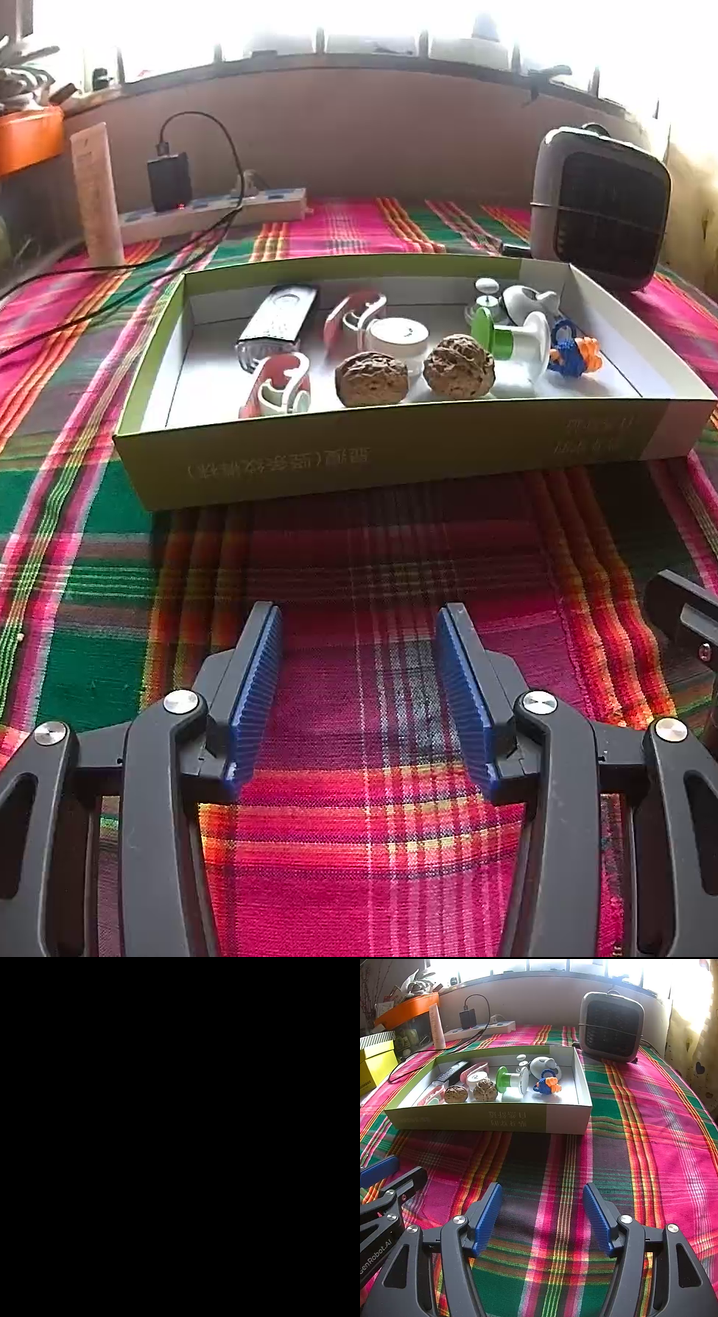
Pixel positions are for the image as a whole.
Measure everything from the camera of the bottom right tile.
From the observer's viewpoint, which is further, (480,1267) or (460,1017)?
(460,1017)

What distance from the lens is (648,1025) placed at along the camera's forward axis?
43.1cm

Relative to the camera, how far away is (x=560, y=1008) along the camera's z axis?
465 mm

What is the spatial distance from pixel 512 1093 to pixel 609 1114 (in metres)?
0.116

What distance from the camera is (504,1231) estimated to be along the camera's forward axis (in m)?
0.102

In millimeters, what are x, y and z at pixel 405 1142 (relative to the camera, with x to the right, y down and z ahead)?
(-160, 3, 157)

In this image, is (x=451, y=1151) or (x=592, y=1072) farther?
(x=592, y=1072)

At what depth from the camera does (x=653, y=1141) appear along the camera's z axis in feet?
0.497

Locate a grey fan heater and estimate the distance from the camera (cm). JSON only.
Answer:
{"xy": [611, 1025], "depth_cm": 22.8}

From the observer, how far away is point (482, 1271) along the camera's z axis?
8.2 cm

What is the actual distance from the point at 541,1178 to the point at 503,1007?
0.631 metres

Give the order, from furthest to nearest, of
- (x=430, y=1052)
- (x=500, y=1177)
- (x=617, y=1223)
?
(x=430, y=1052) → (x=500, y=1177) → (x=617, y=1223)

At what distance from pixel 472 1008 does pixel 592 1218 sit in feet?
2.390

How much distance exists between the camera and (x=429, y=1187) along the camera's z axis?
123 millimetres

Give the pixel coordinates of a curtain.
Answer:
(713,1028)

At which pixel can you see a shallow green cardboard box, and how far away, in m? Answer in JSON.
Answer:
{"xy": [459, 1121], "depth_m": 0.151}

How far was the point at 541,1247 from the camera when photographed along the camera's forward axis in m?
0.095

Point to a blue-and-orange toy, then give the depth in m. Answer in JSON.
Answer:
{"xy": [548, 1086], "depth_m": 0.187}

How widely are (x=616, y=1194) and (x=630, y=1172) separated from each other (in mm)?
27

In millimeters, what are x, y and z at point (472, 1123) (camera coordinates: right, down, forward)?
(-63, -14, 152)

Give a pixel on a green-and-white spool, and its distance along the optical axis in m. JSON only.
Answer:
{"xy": [511, 1080], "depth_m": 0.182}

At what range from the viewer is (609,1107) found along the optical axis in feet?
0.608
